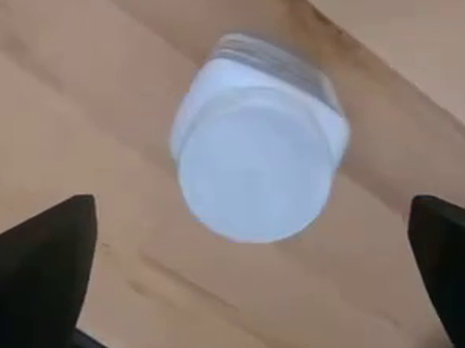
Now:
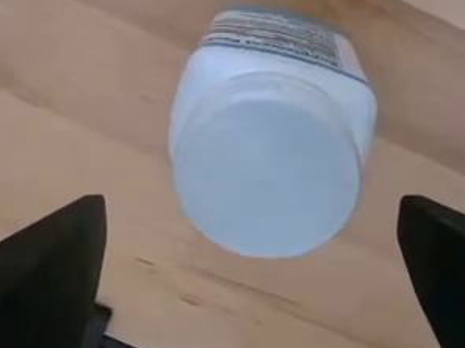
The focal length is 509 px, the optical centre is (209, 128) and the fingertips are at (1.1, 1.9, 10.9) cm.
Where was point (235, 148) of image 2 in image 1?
[239, 142]
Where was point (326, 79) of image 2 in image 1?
[317, 103]
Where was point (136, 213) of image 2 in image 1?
[108, 198]
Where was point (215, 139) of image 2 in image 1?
[225, 131]
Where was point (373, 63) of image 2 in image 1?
[345, 105]
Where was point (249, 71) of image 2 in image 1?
[258, 85]
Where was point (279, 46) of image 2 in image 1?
[281, 71]
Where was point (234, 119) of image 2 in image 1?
[244, 119]
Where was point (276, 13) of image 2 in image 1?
[275, 45]
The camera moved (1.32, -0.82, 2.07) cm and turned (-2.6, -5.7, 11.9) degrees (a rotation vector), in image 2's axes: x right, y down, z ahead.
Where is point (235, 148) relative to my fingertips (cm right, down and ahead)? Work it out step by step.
In image 1: (239, 142)
Lens distortion: small
With the camera's turn undone = (239, 142) rotated by (2.6, 5.7, -11.9) degrees = (290, 107)
Parallax in x = 290 − 235 = 55 px
Pixels from centre = 290 − 209 = 81 px
Depth = (focal length × move right − pixels from centre × move ahead) / parallax = (509 × 1.32 − 81 × 2.07) / 55 = (671.88 − 167.67) / 55 = 504.21 / 55 = 9.2 cm
Right of the camera = (x − centre x) × depth / focal length = (235 − 209) × 9.2 / 509 = 0.5 cm
Down from the camera = (y − centre y) × depth / focal length = (148 − 128) × 9.2 / 509 = 0.4 cm
From the fingertips = (right, down, depth) − fingertips = (0.5, 0.4, 9.2) − (1.1, 1.9, 10.9) = (-0.6, -1.5, -1.7) cm
Between the fingers? no
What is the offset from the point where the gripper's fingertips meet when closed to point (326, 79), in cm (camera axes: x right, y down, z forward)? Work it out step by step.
In image 1: (317, 103)
Lens distortion: small
With the camera's turn undone = (317, 103) rotated by (2.6, 5.7, -11.9) degrees = (361, 51)
Parallax in x = 361 − 326 = 35 px
Pixels from centre = 361 − 209 = 152 px
Depth = (focal length × move right − pixels from centre × move ahead) / parallax = (509 × 1.32 − 152 × 2.07) / 35 = (671.88 − 314.64) / 35 = 357.24 / 35 = 10.2 cm
Right of the camera = (x − centre x) × depth / focal length = (326 − 209) × 10.2 / 509 = 2.3 cm
Down from the camera = (y − centre y) × depth / focal length = (79 − 128) × 10.2 / 509 = -1.0 cm
From the fingertips = (right, down, depth) − fingertips = (2.3, -1.0, 10.2) − (1.1, 1.9, 10.9) = (1.2, -2.9, -0.7) cm
Between the fingers? no
